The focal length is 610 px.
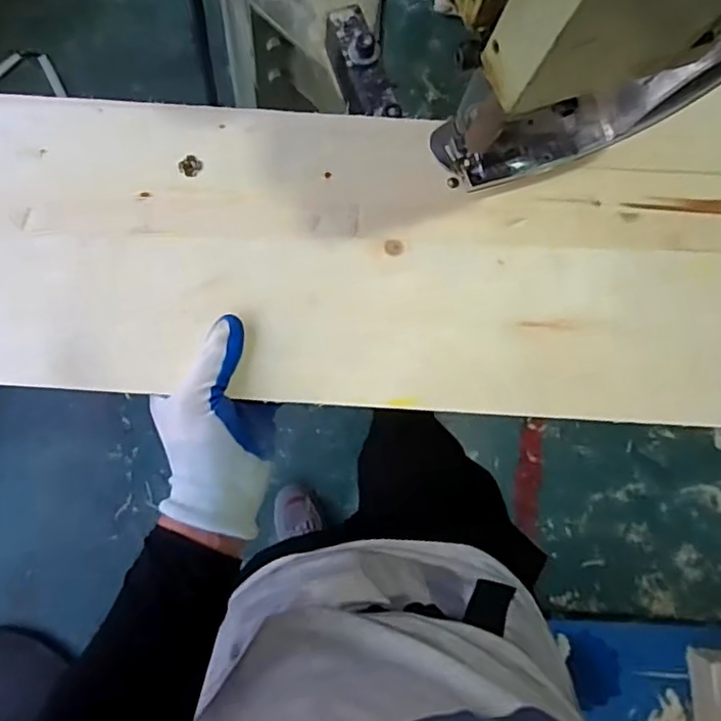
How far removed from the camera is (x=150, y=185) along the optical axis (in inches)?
16.94

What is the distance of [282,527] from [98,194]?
3.457ft

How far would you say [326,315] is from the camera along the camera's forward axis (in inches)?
17.53

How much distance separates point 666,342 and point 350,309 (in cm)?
23.4

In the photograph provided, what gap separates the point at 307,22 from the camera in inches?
25.17

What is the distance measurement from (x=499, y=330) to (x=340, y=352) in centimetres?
11.9

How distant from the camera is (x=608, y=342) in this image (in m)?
0.476

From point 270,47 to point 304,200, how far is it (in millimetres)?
401

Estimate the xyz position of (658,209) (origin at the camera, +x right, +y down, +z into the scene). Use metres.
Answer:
(0.220, -0.117, 0.475)

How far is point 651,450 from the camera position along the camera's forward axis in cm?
150.7

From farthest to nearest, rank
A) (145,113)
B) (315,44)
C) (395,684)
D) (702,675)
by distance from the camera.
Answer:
(702,675)
(315,44)
(145,113)
(395,684)

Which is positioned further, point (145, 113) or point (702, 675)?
point (702, 675)

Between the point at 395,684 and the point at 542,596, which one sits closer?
the point at 395,684

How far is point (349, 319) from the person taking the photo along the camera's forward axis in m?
0.448

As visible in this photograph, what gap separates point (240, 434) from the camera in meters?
0.414

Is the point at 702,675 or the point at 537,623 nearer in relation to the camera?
the point at 537,623

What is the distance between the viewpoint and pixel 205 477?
15.48 inches

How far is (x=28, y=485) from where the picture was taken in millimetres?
1396

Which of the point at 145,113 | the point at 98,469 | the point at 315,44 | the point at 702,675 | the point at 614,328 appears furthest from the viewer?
the point at 98,469

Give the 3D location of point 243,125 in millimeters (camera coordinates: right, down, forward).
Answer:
(-90, -180, 437)

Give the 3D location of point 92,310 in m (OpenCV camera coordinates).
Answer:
(-0.195, -0.037, 0.420)

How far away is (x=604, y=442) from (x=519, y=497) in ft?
0.772

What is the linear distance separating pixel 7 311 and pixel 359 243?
0.857 feet
